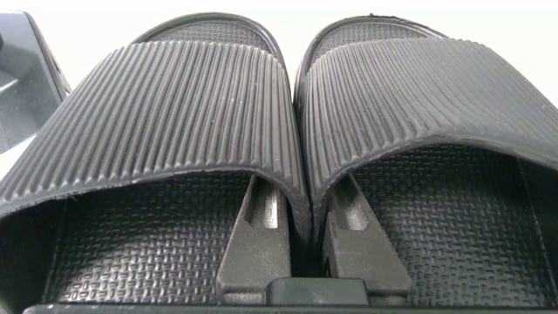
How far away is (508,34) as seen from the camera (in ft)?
1.01

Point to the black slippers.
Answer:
[174, 113]
